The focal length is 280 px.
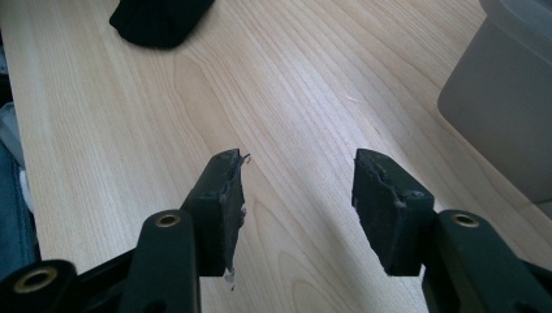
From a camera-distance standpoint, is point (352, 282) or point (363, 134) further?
point (363, 134)

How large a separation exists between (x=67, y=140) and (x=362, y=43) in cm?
21.2

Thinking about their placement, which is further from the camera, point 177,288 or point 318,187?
point 318,187

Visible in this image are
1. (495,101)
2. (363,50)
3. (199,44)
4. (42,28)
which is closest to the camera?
(495,101)

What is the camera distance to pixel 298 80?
184 mm

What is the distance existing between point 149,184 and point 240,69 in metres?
0.10

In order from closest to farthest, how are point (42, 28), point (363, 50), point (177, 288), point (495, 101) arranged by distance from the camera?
point (177, 288)
point (495, 101)
point (363, 50)
point (42, 28)

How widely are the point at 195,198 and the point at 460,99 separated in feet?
0.45

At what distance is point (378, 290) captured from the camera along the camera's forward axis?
0.445 ft

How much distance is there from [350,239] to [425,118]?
0.08 m

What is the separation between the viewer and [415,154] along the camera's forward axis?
6.13 inches

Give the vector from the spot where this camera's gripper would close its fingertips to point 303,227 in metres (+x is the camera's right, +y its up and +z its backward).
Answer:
(0.006, -0.031, -0.039)

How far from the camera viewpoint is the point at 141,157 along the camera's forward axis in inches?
7.14

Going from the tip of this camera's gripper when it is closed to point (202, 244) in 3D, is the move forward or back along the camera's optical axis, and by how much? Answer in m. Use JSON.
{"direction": "back", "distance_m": 0.039}

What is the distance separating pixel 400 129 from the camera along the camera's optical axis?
6.38 inches

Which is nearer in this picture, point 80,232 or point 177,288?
point 177,288

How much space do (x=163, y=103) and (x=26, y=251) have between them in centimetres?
12.3

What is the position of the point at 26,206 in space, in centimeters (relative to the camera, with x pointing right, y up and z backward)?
(-16.5, -3.4, -18.7)

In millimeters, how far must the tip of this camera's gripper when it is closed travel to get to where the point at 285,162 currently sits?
53

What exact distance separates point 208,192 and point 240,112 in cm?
11.5

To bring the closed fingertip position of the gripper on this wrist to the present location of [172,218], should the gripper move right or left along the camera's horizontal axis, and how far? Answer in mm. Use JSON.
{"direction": "left", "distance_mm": 34}

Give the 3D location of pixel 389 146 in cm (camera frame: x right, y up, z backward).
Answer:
(6.5, 0.5, -15.9)

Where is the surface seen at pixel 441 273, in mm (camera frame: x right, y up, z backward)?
(38, -26, -63)

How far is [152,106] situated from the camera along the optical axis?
194 millimetres

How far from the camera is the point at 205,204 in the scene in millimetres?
71

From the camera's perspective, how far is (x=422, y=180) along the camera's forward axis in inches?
5.92

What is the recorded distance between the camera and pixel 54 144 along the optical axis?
195mm
